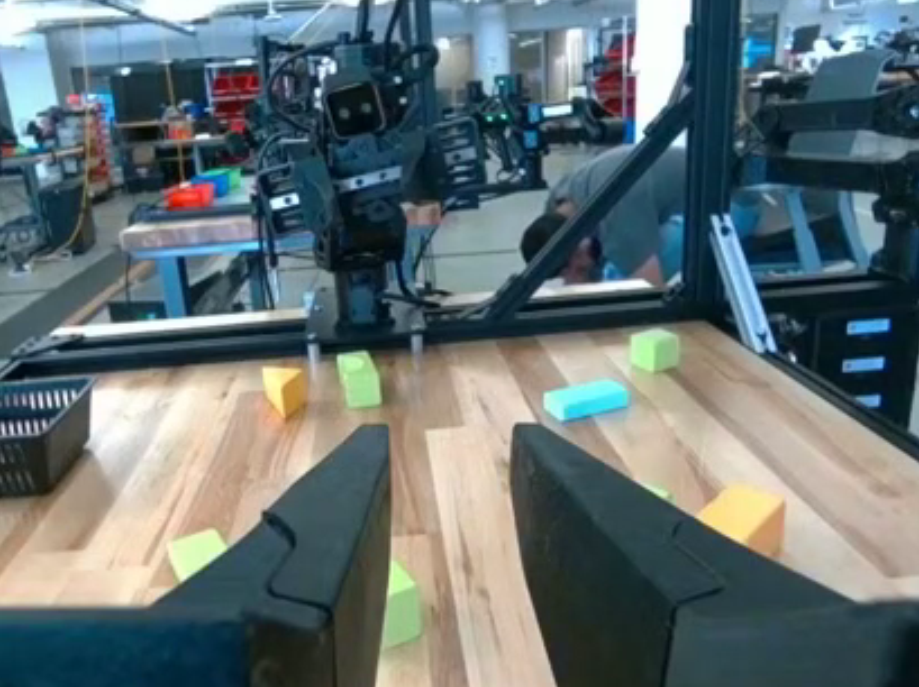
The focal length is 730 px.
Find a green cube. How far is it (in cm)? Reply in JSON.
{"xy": [405, 596], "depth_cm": 34.8}
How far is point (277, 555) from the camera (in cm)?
6.6
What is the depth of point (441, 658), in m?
0.34
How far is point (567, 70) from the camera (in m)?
4.24
